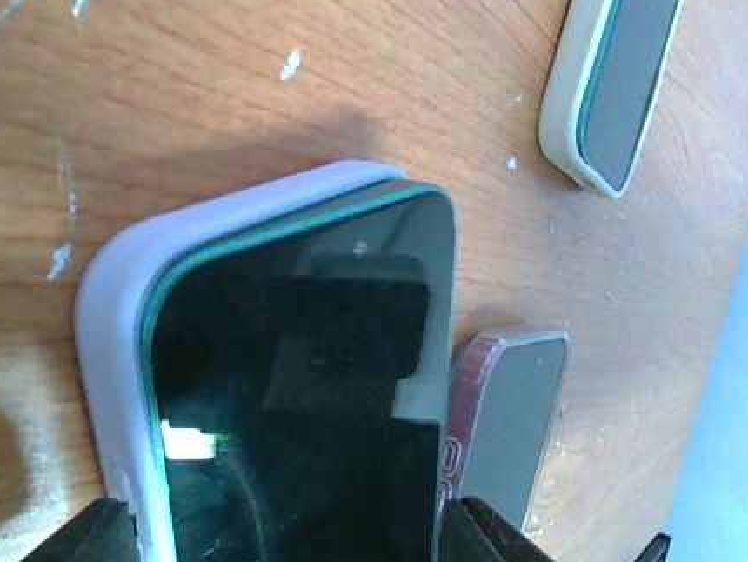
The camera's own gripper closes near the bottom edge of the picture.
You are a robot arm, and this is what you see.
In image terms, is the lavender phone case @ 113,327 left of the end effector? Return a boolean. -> True
